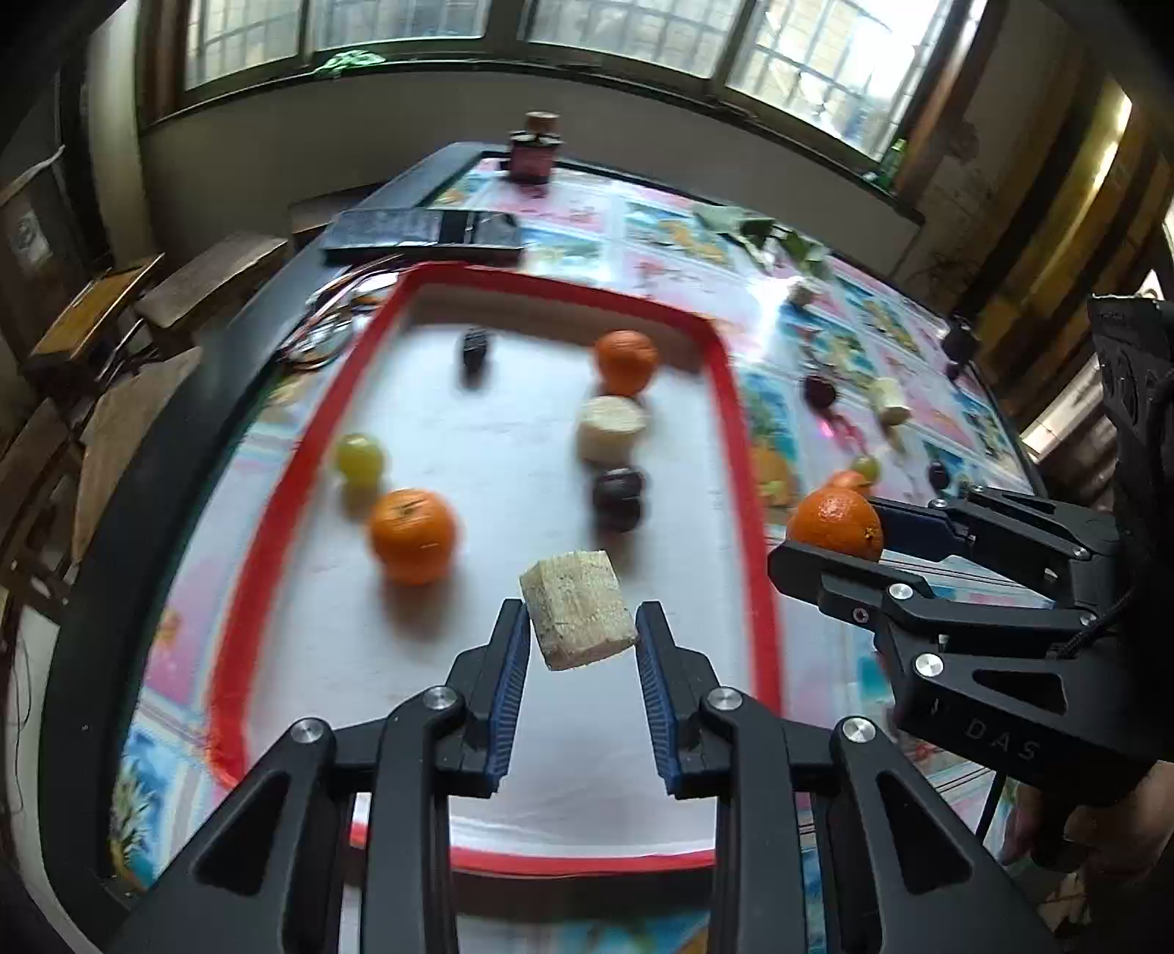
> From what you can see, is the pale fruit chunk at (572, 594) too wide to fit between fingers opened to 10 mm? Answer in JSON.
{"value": true}
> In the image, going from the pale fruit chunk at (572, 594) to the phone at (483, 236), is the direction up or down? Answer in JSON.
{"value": "up"}
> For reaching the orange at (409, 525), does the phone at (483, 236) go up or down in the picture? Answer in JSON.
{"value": "down"}
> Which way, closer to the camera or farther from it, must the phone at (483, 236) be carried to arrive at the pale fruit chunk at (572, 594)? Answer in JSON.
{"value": "closer"}
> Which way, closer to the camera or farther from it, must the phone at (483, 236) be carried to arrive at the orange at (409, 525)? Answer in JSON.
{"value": "closer"}
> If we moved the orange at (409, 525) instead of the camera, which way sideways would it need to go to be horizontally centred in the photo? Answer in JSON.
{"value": "right"}
